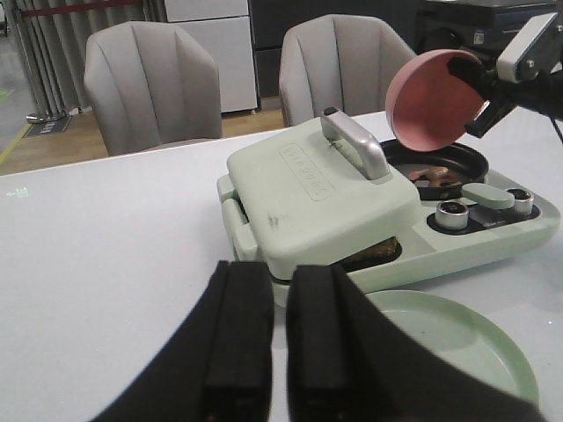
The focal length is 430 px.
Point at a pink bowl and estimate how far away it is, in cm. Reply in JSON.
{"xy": [431, 105], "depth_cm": 57.9}
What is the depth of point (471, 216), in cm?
48.9
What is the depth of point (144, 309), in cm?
48.2
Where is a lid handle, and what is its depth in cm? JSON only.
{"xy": [337, 125], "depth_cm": 49.1}
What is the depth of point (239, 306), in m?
0.09
